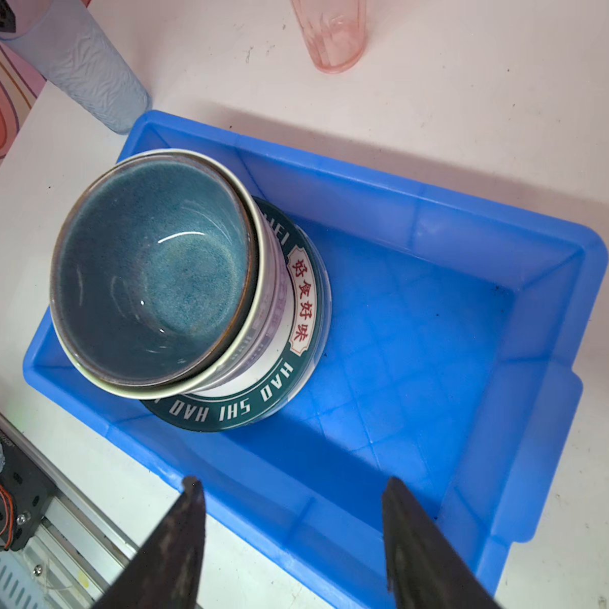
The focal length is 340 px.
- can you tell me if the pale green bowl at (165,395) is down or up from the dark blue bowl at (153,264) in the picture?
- down
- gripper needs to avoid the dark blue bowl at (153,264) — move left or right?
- right
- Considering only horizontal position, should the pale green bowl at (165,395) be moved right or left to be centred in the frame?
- right
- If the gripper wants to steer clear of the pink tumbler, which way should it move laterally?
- left
